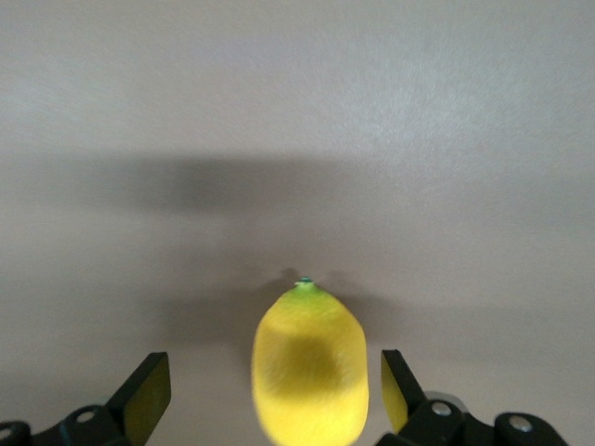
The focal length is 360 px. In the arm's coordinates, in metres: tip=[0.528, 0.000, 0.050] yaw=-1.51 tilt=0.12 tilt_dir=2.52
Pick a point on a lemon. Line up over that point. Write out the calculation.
Lemon: pixel (310, 394)
Going straight down, the gripper lands at: (276, 355)
Offset right in the image ≈ 0.016 m
Offset up in the image ≈ -0.013 m
Image right, in the arm's axes = (cos(yaw), sin(yaw)) = (cos(-1.51), sin(-1.51)) = (0.061, -0.998)
Image up, in the arm's axes = (-sin(yaw), cos(yaw)) = (0.998, 0.061)
Move = offset right × image right + offset up × image up = 0.016 × (0.061, -0.998) + (-0.013) × (0.998, 0.061) = (-0.012, -0.017) m
Goal = tip + move = (0.528, 0.000) + (-0.012, -0.017) = (0.516, -0.017) m
Length of the move = √((-0.012)² + (-0.017)²) = 0.021 m
Lined up already (within 0.02 m)? 0.021 ≥ 0.02, so no
